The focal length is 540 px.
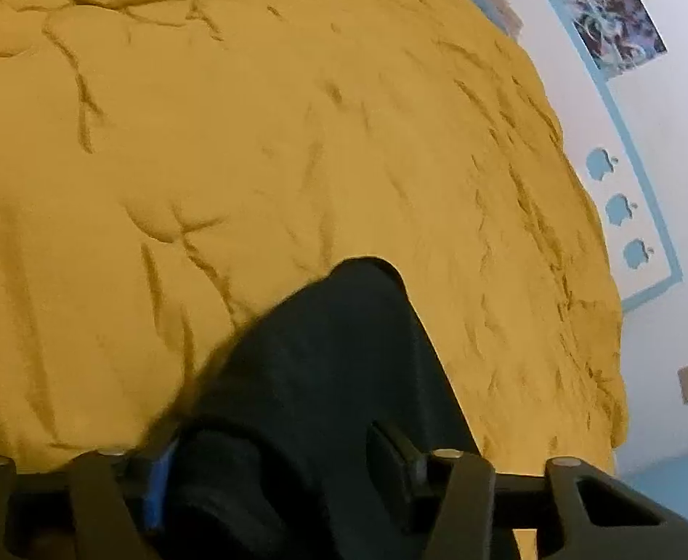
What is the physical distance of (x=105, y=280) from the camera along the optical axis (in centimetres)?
13.0

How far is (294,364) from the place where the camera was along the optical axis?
0.472 feet

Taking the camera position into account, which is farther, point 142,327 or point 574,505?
point 142,327

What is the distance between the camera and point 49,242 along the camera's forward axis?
0.12 metres

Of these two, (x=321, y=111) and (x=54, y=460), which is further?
(x=321, y=111)

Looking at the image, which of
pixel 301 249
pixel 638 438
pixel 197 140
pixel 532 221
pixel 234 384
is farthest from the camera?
pixel 638 438

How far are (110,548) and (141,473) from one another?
0.03 metres

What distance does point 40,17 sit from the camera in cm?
14.2

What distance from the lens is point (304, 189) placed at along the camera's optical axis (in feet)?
0.82

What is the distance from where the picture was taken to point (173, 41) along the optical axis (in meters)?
0.21

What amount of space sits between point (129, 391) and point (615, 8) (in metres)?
1.86

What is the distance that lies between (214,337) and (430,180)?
371 millimetres

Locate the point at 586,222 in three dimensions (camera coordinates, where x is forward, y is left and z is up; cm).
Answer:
(130.8, -63.5, 15.2)

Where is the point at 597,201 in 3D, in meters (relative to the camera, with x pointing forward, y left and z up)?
(1.599, -0.821, 0.253)

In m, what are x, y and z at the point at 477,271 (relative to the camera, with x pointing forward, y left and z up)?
(0.522, -0.132, 0.009)

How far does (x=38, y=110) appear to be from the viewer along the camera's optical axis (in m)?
0.13

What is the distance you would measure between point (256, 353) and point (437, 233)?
1.018 ft

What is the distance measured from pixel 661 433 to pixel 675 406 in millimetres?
130

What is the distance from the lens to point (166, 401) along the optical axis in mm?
135

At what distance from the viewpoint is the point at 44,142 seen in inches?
4.93

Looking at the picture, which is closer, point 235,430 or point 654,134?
point 235,430

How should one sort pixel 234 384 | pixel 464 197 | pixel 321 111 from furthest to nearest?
pixel 464 197 → pixel 321 111 → pixel 234 384

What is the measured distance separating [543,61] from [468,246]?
1315 mm
